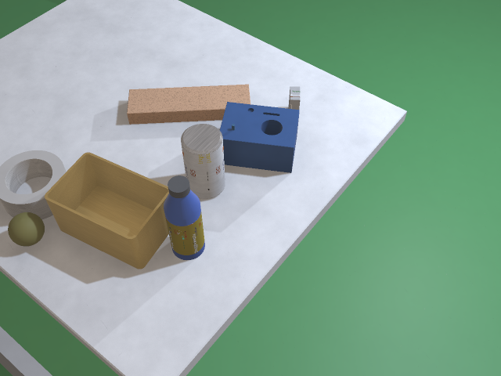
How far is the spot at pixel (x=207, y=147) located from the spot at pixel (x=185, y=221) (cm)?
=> 13.0 centimetres
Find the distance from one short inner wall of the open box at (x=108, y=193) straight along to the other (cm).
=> 15.8 centimetres
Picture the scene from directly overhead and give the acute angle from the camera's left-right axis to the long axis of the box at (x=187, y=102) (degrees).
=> 4 degrees
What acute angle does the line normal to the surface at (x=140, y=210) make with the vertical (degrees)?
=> 1 degree
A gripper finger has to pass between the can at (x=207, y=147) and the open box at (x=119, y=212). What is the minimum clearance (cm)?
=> 5.4 centimetres
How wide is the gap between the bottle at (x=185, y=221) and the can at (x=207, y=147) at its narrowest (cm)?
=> 6.6 centimetres
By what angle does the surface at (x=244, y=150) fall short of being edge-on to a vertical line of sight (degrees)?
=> 0 degrees
